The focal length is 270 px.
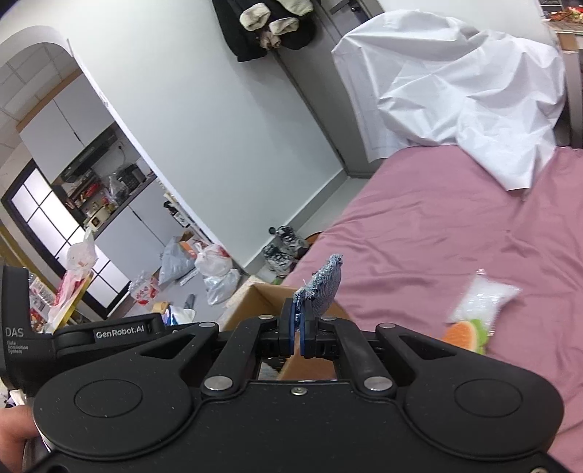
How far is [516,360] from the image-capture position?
0.629ft

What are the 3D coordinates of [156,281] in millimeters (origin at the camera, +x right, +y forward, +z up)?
(-1259, 2146, -367)

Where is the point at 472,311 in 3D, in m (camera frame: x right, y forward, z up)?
(0.190, 0.247, -0.078)

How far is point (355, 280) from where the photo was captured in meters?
0.422

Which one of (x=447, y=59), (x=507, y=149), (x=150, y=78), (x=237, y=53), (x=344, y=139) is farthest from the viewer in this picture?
(x=344, y=139)

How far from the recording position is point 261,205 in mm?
1500

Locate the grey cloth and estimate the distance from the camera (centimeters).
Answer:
(326, 287), 14.5 centimeters

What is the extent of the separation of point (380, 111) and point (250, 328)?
69.6 cm

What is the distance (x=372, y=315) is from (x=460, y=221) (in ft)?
0.688

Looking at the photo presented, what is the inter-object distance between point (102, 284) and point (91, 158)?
1.379 m

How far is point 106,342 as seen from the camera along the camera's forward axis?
0.428ft

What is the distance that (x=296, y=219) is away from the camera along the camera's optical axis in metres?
1.619

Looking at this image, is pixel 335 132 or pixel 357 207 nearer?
pixel 357 207

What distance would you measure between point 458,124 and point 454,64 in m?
0.221

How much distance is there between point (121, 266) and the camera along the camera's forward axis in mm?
2130

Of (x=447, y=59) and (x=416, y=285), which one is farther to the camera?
(x=447, y=59)

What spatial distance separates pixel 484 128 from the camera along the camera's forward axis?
1.543 ft

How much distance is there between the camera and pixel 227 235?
1424 mm
